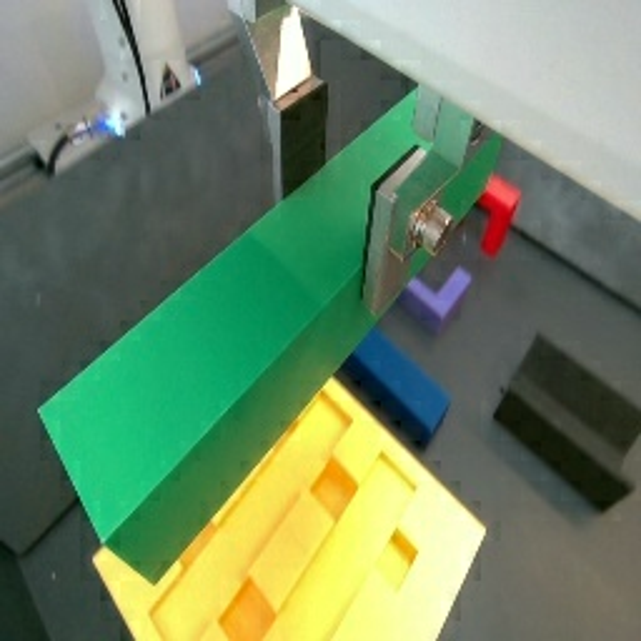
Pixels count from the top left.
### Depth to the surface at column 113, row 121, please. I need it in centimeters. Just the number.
55.7

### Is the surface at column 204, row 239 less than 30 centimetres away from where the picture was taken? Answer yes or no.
No.

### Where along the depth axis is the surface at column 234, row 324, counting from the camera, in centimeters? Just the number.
13.1

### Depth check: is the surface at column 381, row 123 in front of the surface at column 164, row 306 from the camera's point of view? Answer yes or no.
No.

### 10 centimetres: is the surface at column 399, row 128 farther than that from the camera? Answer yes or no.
Yes.

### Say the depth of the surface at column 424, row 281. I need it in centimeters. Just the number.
52.7

